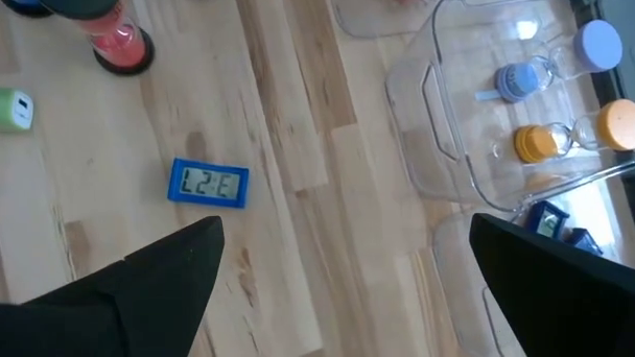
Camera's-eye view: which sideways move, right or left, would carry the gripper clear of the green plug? Right
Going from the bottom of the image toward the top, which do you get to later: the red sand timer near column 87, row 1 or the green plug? The red sand timer
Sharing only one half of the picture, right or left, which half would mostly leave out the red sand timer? Right
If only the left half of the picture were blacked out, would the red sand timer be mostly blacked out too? Yes
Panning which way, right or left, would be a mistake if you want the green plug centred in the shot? Right
